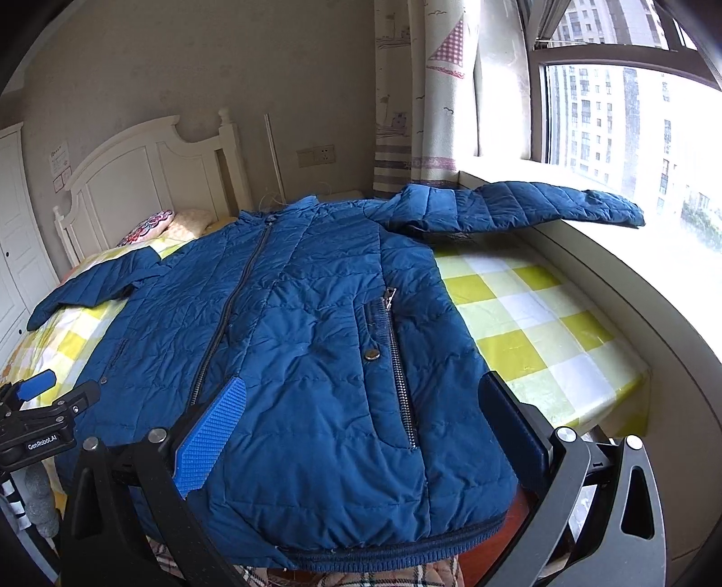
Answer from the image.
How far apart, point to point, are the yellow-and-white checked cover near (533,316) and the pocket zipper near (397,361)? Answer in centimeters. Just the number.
17.1
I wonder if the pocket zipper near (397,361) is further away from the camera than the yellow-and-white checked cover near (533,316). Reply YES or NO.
NO
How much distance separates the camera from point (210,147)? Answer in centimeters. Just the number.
102.7
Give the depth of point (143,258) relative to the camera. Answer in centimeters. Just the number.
45.2
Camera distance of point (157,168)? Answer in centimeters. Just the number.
102.2
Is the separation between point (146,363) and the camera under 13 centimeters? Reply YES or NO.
NO
